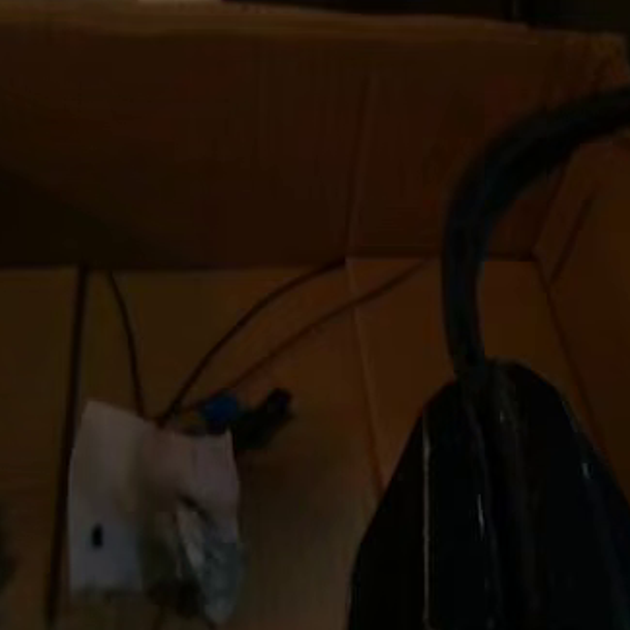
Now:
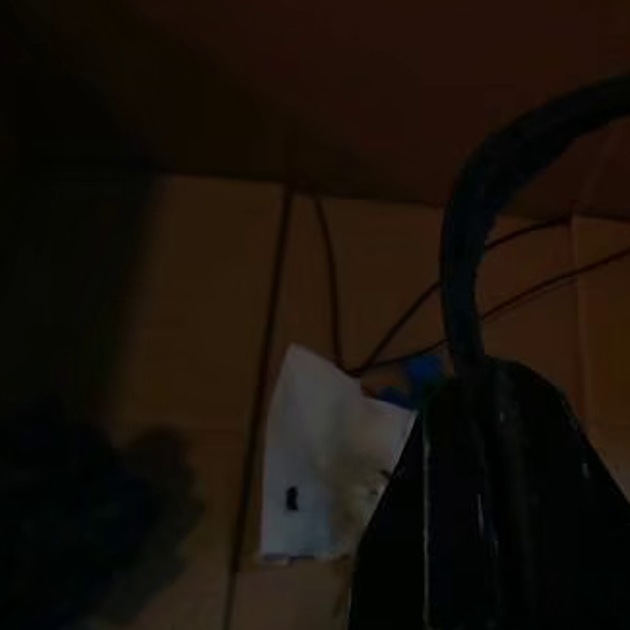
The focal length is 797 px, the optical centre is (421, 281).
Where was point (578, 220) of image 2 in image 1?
[351, 260]
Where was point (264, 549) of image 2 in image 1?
[73, 587]
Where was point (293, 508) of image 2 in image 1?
[99, 545]
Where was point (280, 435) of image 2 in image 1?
[83, 483]
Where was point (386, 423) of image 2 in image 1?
[179, 454]
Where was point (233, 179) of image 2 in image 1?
[28, 268]
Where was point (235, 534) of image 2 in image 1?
[49, 582]
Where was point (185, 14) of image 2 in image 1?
out of view
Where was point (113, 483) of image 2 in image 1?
out of view
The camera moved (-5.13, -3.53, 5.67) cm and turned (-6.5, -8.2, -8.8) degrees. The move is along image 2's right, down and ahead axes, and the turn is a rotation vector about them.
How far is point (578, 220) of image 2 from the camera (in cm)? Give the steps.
Same point in image 1: (351, 260)
Lens distortion: small
With the camera's turn undone = (351, 260) rotated by (6.5, 8.2, 8.8) degrees = (476, 167)
Shift in x = 476 - 578 = -102 px
Pixels from centre = 476 - 421 = 55 px
Depth = (focal length * move right - pixels from centre * move ahead) / shift = (797 * (-5.13) - 55 * 5.67) / (-102) = (-4088.61 - 311.85) / (-102) = -4400.46 / (-102) = 43.1 cm
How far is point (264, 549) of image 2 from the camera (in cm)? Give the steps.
Same point in image 1: (73, 587)
Lens distortion: small
With the camera's turn undone = (73, 587) rotated by (6.5, 8.2, 8.8) degrees = (178, 431)
Shift in y = 431 - 549 = -118 px
Pixels from centre = 431 - 281 = 150 px
Depth = (focal length * move down - pixels from centre * move ahead) / shift = (797 * (-3.53) - 150 * 5.67) / (-118) = (-2813.41 - 850.5) / (-118) = -3663.91 / (-118) = 31.1 cm
